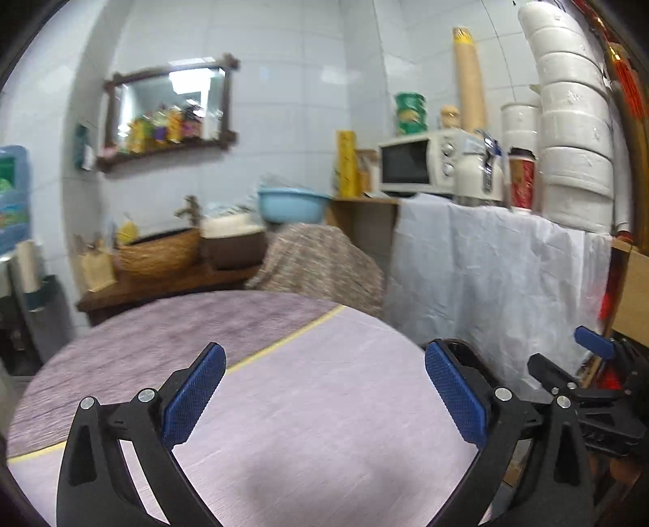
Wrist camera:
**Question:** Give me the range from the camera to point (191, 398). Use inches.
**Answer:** Maybe 2.9 in.

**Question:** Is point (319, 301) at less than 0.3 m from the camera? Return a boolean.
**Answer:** False

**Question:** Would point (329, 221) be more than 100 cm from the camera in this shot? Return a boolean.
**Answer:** True

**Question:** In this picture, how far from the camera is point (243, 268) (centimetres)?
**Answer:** I'd estimate 84.5 cm.

